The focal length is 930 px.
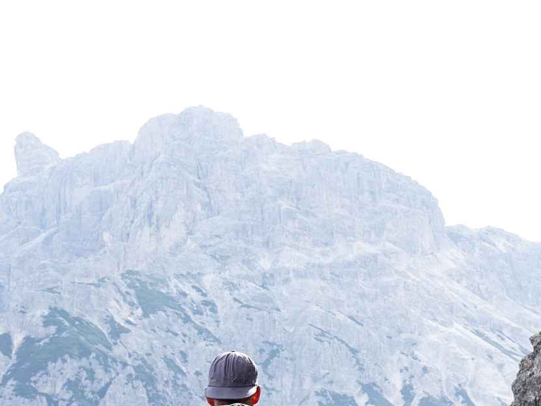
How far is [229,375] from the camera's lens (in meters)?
7.24

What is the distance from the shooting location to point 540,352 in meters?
33.6

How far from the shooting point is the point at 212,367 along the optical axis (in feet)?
24.4

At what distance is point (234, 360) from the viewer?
7361 millimetres

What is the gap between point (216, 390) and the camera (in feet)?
23.9
